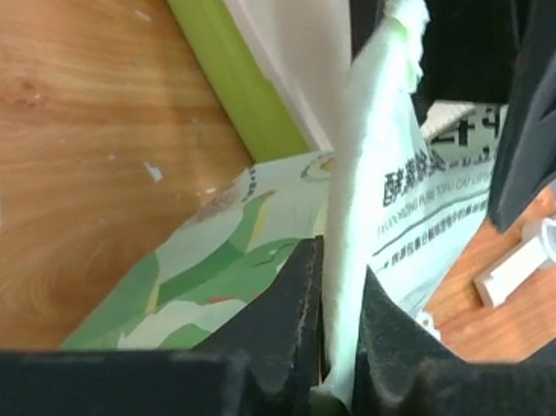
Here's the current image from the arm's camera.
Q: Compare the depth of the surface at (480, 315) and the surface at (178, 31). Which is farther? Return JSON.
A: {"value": "surface at (480, 315)"}
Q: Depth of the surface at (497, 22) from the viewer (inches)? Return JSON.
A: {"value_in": 8.8}
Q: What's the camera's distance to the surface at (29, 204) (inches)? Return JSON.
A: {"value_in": 12.5}
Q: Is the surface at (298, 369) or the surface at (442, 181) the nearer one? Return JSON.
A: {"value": "surface at (298, 369)"}
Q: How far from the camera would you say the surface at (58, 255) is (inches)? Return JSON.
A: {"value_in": 12.6}
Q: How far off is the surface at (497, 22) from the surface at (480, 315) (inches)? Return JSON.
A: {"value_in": 16.0}
